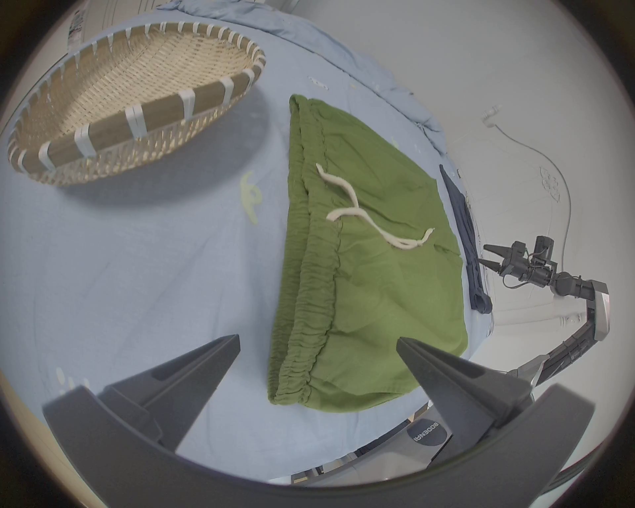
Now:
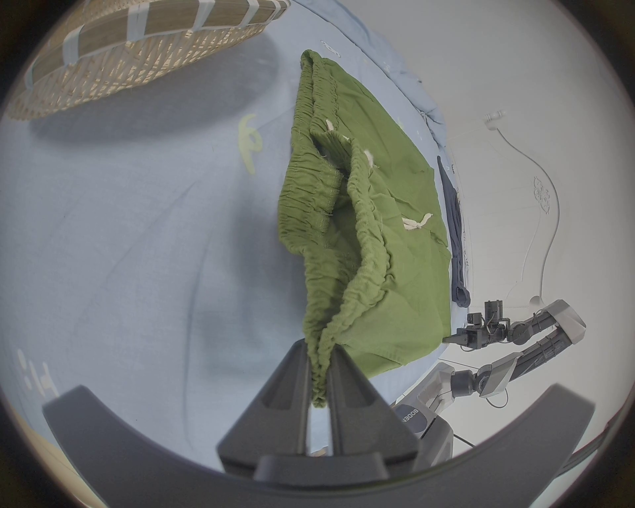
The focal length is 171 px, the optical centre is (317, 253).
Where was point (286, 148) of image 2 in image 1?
[282, 196]
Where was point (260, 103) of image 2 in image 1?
[256, 157]
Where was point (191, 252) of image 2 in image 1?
[213, 292]
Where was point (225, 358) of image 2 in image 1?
[242, 374]
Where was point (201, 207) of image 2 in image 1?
[218, 256]
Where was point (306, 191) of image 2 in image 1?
[300, 234]
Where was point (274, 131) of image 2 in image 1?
[270, 182]
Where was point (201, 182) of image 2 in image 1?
[216, 236]
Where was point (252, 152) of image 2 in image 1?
[254, 204]
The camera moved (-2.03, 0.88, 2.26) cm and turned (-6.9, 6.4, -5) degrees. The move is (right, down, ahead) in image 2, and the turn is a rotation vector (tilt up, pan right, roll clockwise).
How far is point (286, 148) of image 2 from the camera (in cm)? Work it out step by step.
Match in image 1: (282, 196)
Lens distortion: too large to triangulate
Estimated depth ≈ 13.3 cm
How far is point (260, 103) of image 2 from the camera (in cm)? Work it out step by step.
Match in image 1: (256, 157)
Lens distortion: too large to triangulate
Estimated depth ≈ 11.8 cm
